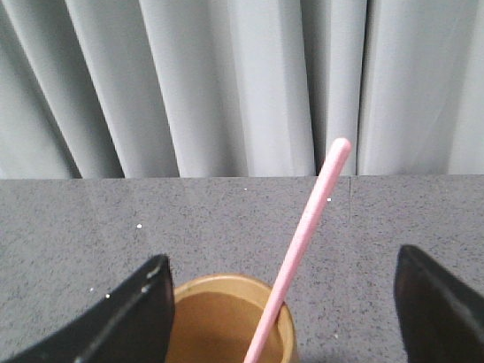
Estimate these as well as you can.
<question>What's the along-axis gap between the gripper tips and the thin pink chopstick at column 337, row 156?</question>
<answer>0.089 meters</answer>
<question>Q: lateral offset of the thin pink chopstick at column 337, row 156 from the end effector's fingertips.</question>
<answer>0.022 meters right</answer>
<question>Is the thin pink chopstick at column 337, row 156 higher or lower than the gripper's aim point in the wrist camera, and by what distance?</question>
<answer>0.004 meters up</answer>
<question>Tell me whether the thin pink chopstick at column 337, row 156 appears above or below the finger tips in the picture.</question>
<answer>above</answer>
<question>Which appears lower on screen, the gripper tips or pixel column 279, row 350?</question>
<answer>pixel column 279, row 350</answer>
